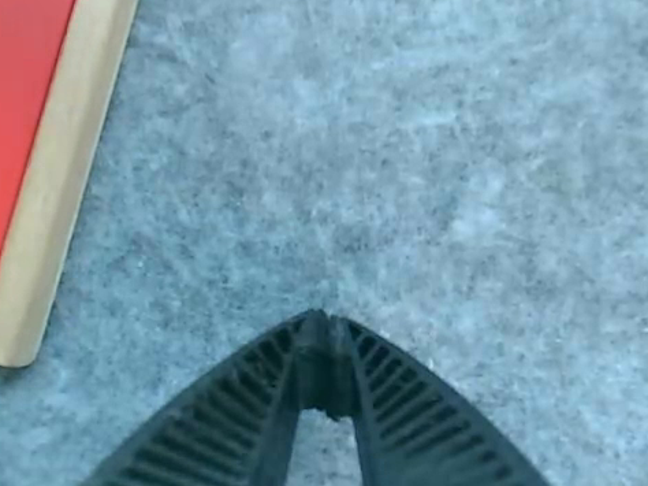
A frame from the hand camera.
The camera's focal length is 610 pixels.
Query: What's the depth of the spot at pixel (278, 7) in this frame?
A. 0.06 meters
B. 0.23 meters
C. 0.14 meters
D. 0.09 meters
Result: C
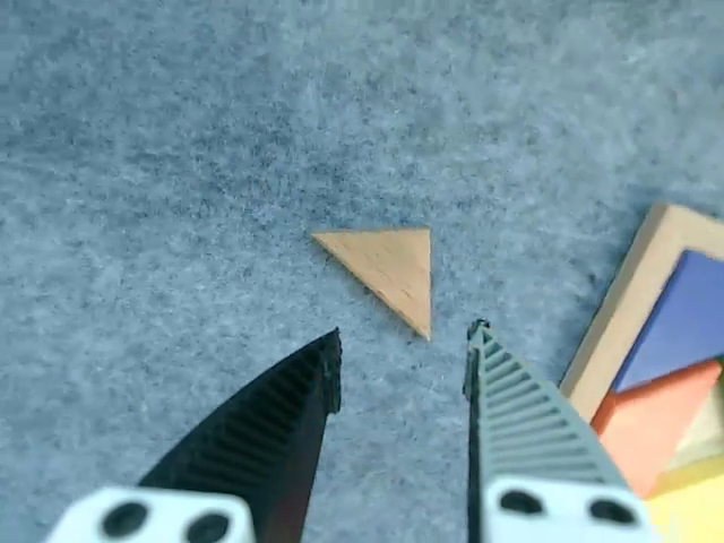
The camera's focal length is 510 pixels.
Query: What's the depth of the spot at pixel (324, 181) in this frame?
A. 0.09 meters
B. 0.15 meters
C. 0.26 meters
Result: B
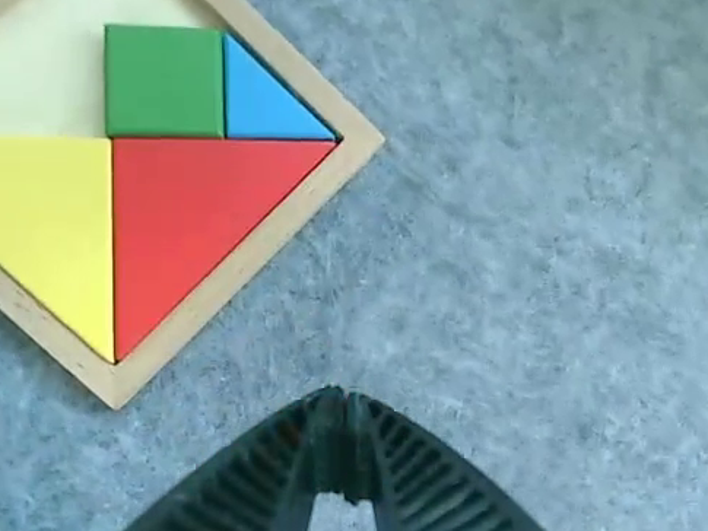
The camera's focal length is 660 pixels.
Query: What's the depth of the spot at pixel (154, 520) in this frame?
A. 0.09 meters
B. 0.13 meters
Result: A
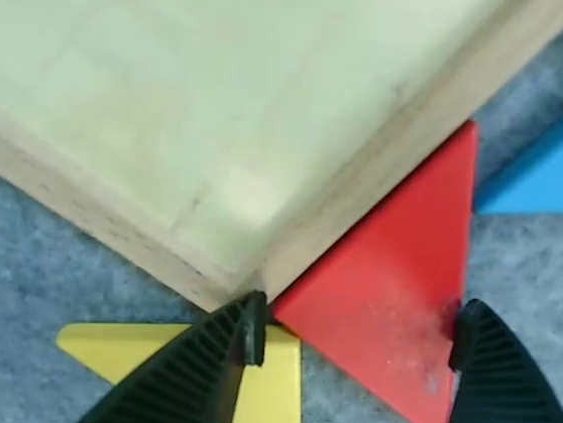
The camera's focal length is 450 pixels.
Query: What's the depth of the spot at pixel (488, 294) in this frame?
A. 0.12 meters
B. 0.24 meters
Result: A
